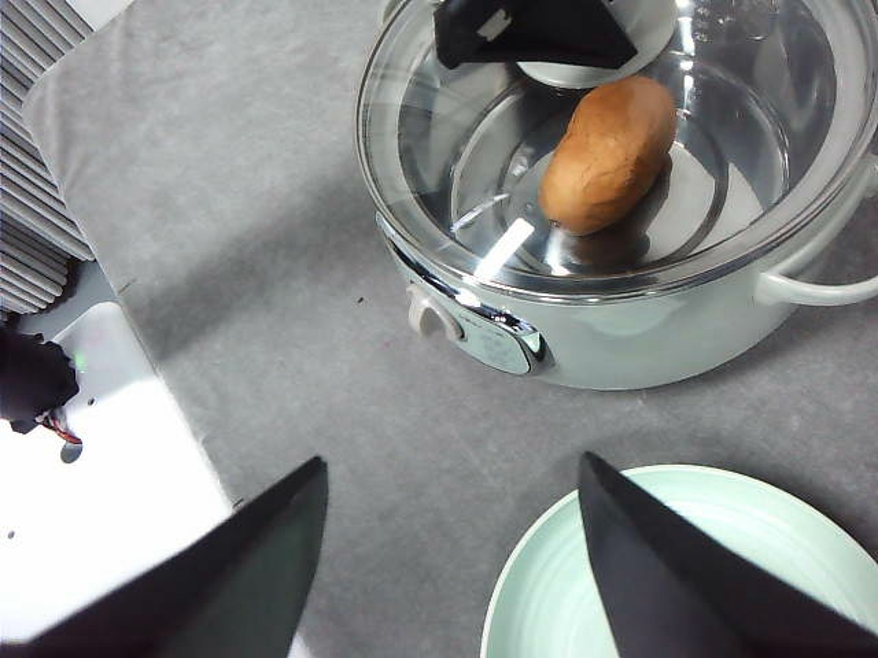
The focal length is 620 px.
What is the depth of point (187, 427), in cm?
44.3
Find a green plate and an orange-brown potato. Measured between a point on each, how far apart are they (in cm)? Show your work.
Green plate: pixel (543, 610), depth ≈ 33.0 cm
Orange-brown potato: pixel (608, 161), depth ≈ 31.6 cm
Difference in the image plane ≈ 23.7 cm
Depth difference = 33.0 − 31.6 = 1.4 cm
Total distance = √(difference in the image plane² + depth difference²) = √(23.7² + 1.4²) = 23.7 cm
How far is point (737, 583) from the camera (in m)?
0.079
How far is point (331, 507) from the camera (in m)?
0.391
